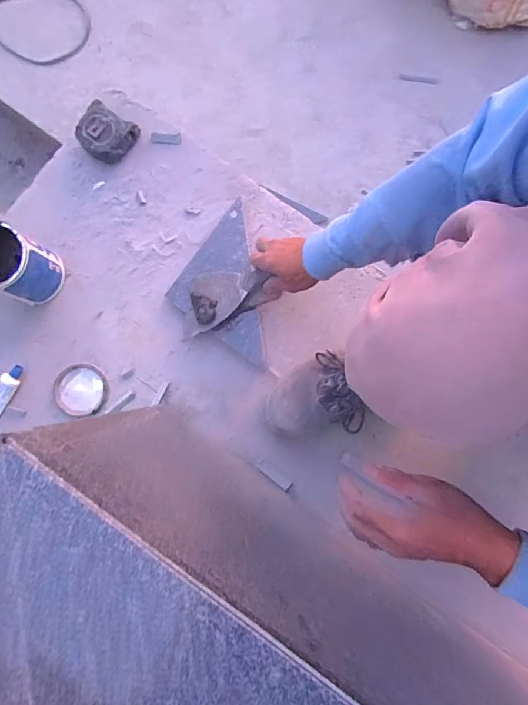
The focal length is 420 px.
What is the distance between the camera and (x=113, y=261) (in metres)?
0.740

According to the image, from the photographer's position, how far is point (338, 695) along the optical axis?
25.5cm

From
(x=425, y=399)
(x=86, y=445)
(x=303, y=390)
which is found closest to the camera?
(x=425, y=399)

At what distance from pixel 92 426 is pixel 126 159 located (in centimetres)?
54.9

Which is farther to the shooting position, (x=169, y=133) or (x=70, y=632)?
(x=169, y=133)

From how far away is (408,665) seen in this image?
38.2 centimetres

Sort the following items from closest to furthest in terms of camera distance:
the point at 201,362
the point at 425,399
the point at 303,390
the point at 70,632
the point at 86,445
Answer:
the point at 425,399
the point at 70,632
the point at 86,445
the point at 303,390
the point at 201,362

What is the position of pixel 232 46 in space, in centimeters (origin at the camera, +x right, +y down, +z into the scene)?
(-10.5, -102.4, 142.3)

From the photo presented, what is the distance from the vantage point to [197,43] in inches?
56.49

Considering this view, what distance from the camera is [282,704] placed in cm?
25.4

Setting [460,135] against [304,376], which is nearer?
[460,135]

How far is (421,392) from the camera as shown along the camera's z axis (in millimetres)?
234

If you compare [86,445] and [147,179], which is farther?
[147,179]

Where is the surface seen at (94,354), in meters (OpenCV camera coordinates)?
(-0.289, 0.003, 0.725)

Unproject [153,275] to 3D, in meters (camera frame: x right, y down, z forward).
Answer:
(-0.191, -0.134, 0.729)

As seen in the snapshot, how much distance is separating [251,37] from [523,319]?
1.613 meters

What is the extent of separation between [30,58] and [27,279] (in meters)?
1.281

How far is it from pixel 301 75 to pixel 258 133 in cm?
25.9

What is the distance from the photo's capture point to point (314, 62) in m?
1.414

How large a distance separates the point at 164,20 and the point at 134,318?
1318 mm

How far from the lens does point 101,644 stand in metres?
0.259

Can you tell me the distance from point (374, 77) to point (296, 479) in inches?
53.38

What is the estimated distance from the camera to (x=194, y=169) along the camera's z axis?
744 mm
